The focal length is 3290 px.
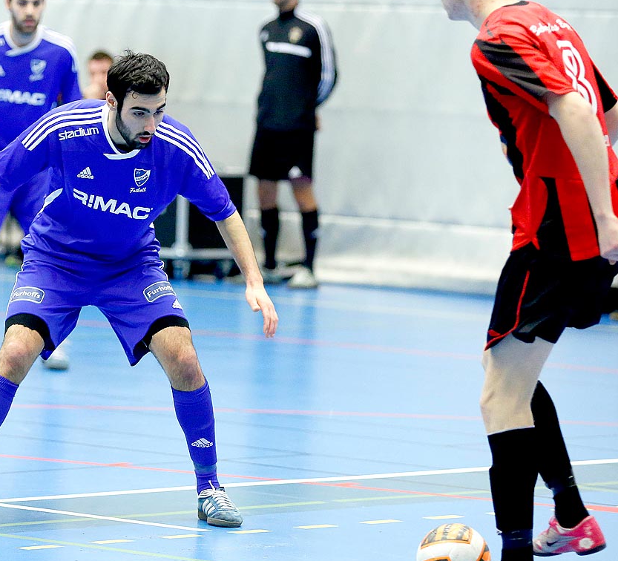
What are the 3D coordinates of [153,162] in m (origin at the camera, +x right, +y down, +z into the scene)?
(-0.54, -0.41, 11.38)

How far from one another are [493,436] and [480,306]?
63.4 feet

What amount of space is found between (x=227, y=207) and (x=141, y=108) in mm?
797

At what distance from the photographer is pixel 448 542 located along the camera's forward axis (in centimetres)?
936

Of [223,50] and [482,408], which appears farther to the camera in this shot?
[223,50]

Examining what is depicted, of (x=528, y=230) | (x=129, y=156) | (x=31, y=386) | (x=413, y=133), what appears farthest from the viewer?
(x=413, y=133)

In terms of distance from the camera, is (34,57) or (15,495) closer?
(15,495)

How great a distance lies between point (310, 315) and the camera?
2560 cm

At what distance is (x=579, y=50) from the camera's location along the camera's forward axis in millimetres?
8788

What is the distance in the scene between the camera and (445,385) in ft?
61.5

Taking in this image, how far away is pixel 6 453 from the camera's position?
1351 centimetres

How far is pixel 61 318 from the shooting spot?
38.0 ft

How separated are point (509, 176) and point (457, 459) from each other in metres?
15.5

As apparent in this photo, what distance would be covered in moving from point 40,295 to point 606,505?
2222 mm

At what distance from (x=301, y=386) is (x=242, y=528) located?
23.8 feet

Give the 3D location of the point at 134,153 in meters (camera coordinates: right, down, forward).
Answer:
(-0.60, -0.44, 11.32)

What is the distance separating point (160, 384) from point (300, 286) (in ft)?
38.9

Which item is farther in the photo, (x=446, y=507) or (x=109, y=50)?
(x=109, y=50)

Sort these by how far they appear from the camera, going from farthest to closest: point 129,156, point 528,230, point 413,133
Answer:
point 413,133 > point 129,156 > point 528,230

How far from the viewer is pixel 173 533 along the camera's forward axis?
1072 centimetres

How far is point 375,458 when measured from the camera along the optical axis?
45.6 ft

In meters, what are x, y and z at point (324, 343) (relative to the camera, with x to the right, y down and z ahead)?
(0.11, 0.42, 22.19)

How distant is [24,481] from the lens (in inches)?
485
